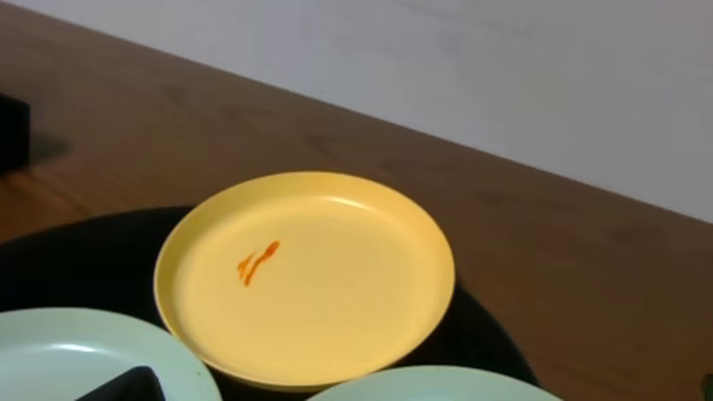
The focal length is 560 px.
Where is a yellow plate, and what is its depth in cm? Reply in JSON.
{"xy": [302, 316], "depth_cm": 33.3}
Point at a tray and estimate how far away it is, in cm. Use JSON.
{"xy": [79, 265], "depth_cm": 34.8}
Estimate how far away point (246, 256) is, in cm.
36.1
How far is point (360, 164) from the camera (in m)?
0.56
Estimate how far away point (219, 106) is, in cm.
63.2
